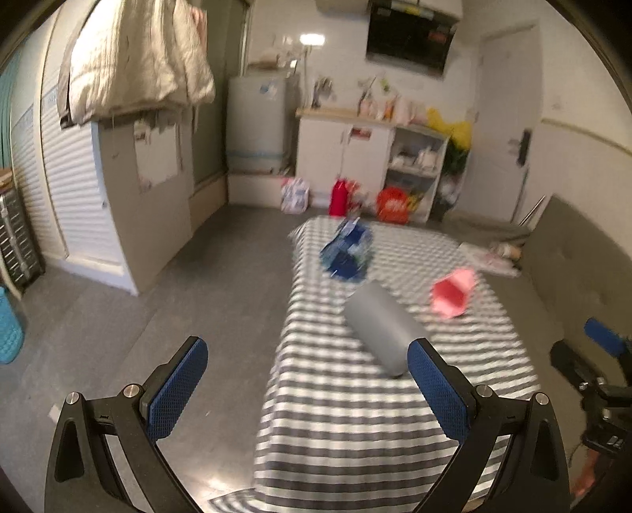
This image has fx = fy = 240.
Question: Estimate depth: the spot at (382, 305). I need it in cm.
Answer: 26.8 centimeters.

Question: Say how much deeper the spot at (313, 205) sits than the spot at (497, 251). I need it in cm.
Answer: 104.3 centimeters.

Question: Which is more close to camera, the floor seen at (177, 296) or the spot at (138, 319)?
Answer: The spot at (138, 319).

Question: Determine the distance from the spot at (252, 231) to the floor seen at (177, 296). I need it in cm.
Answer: 70.9 centimeters.

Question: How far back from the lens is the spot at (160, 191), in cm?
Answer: 105.1 centimeters.

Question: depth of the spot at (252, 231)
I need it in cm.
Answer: 157.1 centimeters.

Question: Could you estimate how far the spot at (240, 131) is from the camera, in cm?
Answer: 160.3 centimeters.

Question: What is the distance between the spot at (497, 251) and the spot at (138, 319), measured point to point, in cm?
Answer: 173.6 centimeters.

